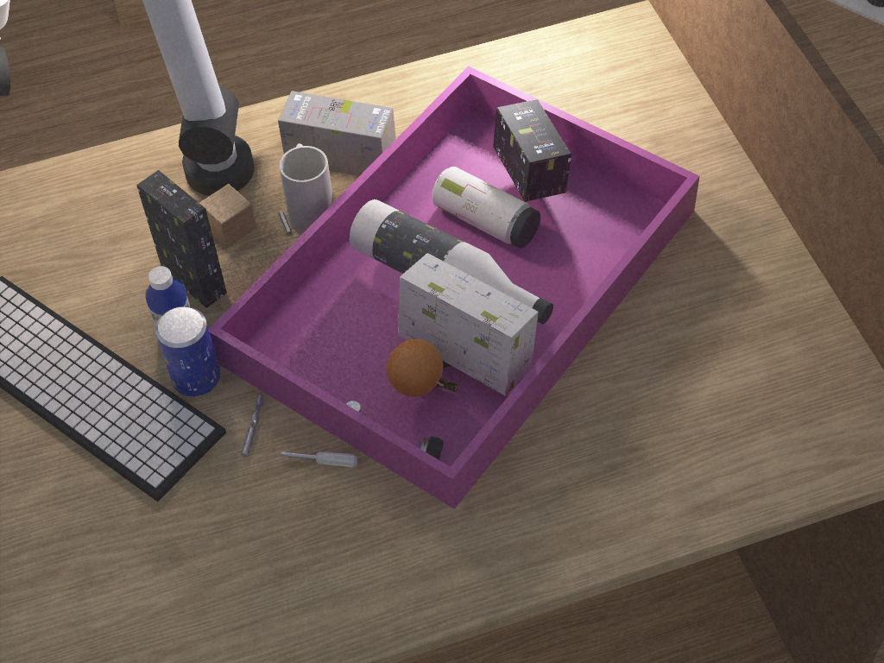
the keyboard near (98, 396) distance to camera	2.0 m
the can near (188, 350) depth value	1.9 m
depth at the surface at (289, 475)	1.9 m
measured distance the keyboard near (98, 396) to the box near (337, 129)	0.5 m
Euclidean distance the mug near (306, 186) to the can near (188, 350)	0.3 m
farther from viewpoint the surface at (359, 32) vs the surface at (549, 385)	The surface at (359, 32)
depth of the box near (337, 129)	2.1 m
